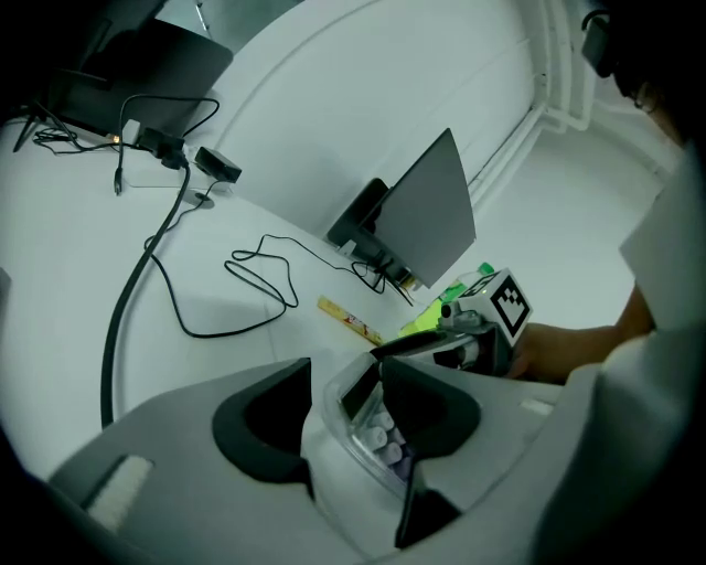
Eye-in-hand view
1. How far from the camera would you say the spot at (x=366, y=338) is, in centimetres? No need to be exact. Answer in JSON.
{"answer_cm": 26}
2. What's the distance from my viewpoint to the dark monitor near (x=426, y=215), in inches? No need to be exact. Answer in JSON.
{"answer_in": 18}
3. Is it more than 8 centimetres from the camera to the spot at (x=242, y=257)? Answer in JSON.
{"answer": true}
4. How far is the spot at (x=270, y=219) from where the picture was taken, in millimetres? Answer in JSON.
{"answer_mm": 362}
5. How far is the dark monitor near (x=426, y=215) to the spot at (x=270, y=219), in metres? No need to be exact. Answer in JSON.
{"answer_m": 0.44}
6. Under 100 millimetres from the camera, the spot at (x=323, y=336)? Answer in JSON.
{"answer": false}
